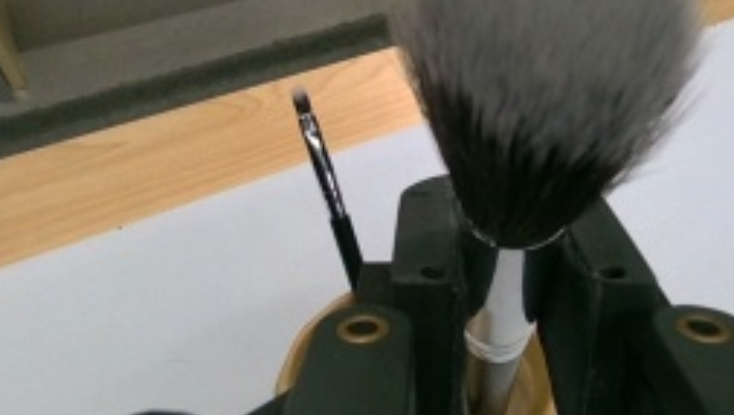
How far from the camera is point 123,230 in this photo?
306 mm

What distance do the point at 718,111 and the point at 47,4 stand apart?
1.596 m

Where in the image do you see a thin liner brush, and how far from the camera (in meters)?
(329, 184), 0.176 meters

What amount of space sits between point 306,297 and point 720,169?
0.233 metres

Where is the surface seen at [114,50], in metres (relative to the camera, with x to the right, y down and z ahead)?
(-0.549, -0.345, 1.437)

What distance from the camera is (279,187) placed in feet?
1.059

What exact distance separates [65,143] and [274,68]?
1.058 meters

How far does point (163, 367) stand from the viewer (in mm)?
260

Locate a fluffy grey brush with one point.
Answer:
(543, 65)

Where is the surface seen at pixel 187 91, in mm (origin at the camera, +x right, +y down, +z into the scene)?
(-370, -243, 1352)

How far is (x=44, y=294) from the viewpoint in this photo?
0.284 metres

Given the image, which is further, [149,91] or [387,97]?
[149,91]

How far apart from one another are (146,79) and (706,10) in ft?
3.836

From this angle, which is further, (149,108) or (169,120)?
(149,108)

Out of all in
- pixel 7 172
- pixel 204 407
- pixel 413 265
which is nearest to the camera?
pixel 413 265

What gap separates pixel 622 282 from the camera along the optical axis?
0.247 ft

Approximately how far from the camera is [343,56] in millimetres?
1424

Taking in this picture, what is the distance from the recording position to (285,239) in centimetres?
30.1

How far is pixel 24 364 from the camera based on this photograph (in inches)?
10.35
